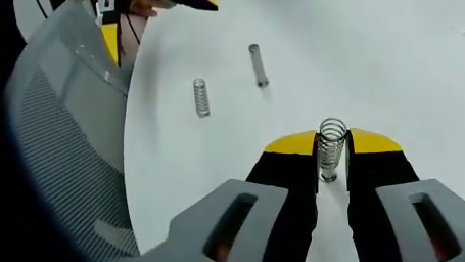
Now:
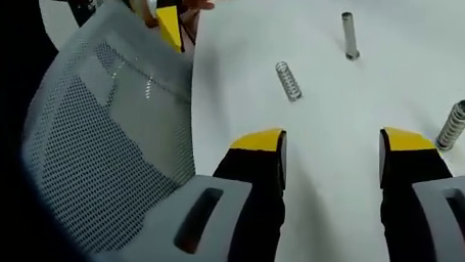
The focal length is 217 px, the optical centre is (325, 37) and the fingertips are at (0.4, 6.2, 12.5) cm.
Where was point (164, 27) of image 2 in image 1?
[105, 40]
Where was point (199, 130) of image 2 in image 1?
[131, 130]
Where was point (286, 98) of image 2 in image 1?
[196, 113]
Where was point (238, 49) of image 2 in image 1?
[172, 58]
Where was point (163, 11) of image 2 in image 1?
[105, 27]
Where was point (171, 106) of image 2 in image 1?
[116, 101]
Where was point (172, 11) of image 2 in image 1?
[112, 28]
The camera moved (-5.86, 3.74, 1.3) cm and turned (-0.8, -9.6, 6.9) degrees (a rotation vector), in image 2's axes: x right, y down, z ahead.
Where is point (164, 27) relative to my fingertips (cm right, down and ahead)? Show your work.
In image 1: (105, 40)
Lens distortion: too large to triangulate
Estimated depth ≈ 14.6 cm
Right of the camera ≈ -13.7 cm
Down from the camera ≈ -0.8 cm
Offset = (right, down, depth) - fingertips = (-13.7, -0.8, 14.6) - (0.4, 6.2, 12.5) = (-14.1, -7.0, 2.1) cm
Between the fingers? no
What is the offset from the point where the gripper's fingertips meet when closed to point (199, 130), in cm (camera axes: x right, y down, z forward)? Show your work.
In image 1: (131, 130)
Lens distortion: too large to triangulate
Estimated depth ≈ 19.7 cm
Right of the camera ≈ -14.1 cm
Down from the camera ≈ 10.5 cm
Offset = (right, down, depth) - fingertips = (-14.1, 10.5, 19.7) - (0.4, 6.2, 12.5) = (-14.5, 4.3, 7.2) cm
Between the fingers? no
